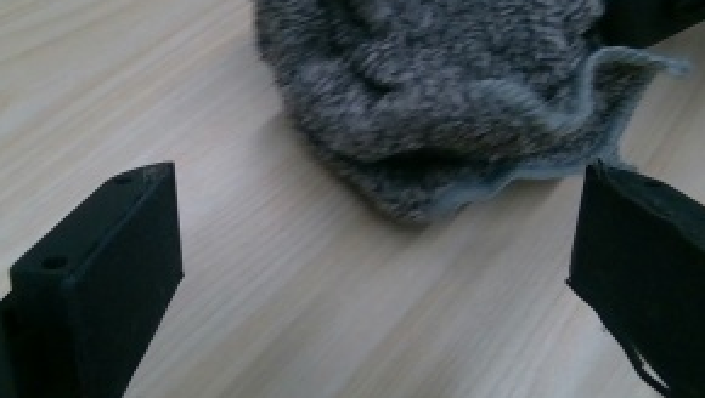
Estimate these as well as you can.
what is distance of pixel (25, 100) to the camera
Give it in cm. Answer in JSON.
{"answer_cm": 15.8}
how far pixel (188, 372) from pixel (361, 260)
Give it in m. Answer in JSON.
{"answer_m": 0.052}
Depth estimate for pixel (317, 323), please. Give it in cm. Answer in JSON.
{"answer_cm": 13.5}
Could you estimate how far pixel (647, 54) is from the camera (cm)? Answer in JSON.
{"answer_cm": 14.1}
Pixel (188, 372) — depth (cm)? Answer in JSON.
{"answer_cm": 12.5}
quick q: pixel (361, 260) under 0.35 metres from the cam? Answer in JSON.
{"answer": true}
